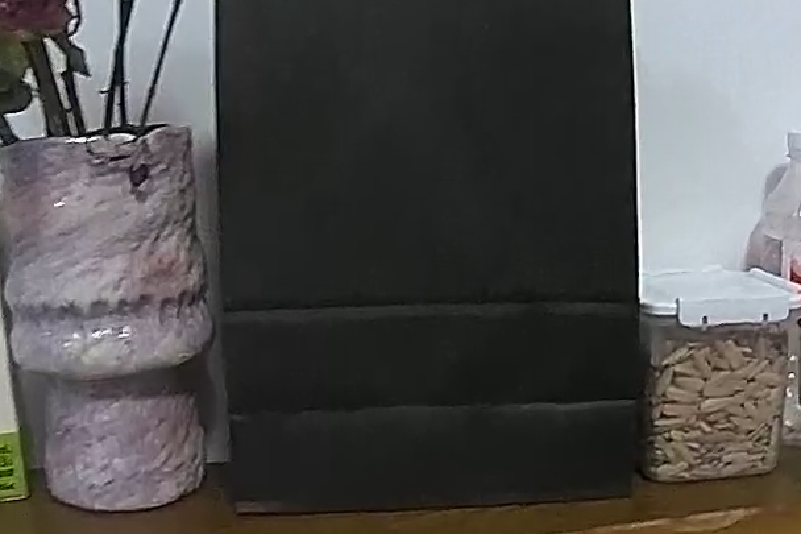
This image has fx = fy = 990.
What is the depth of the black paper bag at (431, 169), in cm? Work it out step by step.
Actual size: about 24.7 cm
Opposite edges: (219, 176), (635, 164)
Size in pixels = sqrt((635 - 219)^2 + (176 - 164)^2) = 416 px
Depth = focal length * actual size / size in pixels = 990 * 24.7 / 416 = 58.8 cm
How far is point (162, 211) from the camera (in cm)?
58.3
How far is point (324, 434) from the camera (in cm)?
60.1
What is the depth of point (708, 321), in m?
0.578
